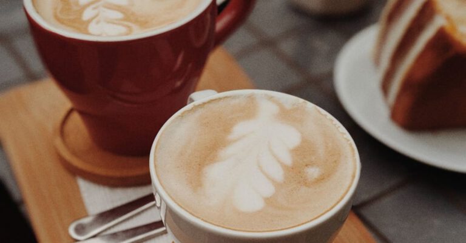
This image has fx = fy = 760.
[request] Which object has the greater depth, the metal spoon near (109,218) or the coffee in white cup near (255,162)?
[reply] That would be the metal spoon.
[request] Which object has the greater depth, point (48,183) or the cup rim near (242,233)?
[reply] That would be point (48,183).
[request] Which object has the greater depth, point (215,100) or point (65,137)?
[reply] That would be point (65,137).
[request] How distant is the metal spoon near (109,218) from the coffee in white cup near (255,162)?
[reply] Roughly 9.5 cm.
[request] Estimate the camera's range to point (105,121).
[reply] Its depth is about 39.2 cm.
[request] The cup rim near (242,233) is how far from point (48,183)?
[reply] Around 15.0 cm, point to point.
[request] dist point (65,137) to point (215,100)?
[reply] My estimate is 12.2 cm.
